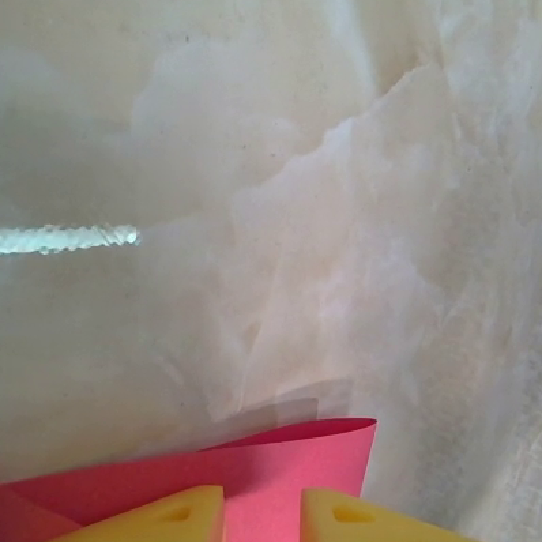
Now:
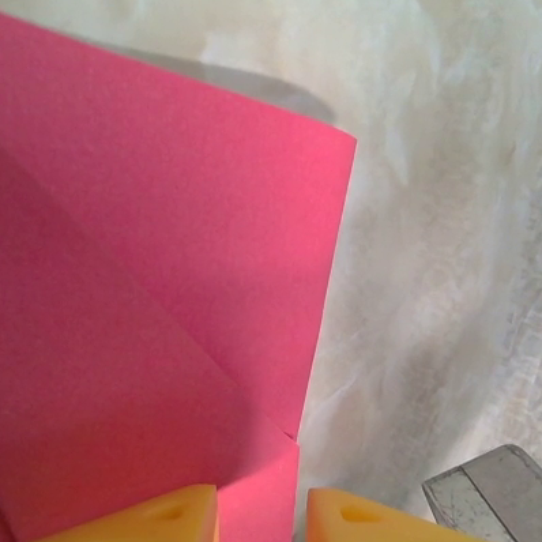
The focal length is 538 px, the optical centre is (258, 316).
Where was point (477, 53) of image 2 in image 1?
[474, 284]
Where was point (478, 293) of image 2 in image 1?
[482, 451]
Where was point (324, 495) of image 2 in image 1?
on the gripper
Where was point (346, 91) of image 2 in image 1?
[371, 366]
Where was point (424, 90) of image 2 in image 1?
[431, 332]
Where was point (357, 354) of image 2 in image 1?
hidden
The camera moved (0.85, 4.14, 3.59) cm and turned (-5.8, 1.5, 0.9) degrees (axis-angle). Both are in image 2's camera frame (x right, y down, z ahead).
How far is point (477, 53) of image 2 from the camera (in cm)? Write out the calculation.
Same point in image 1: (474, 284)
Lens distortion: small
Corrected for the turn = (474, 284) rotated by (5.8, -1.5, -0.9) degrees = (459, 226)
Disparity in y = 226 - 53 = 173 px
Pixels from centre = 226 - 316 = -90 px
Depth = (focal length * move down - pixels from centre * move ahead) / disparity = (538 * 4.14 - (-90) * 3.59) / 173 = (2227.32 - (-323.1)) / 173 = 2550.42 / 173 = 14.7 cm
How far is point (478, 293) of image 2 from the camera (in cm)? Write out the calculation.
Same point in image 1: (482, 451)
Lens distortion: small
Corrected for the turn = (482, 451) rotated by (5.8, -1.5, -0.9) degrees = (463, 390)
Disparity in y = 390 - 293 = 97 px
Pixels from centre = 390 - 316 = 74 px
Depth = (focal length * move down - pixels from centre * move ahead) / disparity = (538 * 4.14 - 74 * 3.59) / 97 = (2227.32 - 265.66) / 97 = 1961.66 / 97 = 20.2 cm
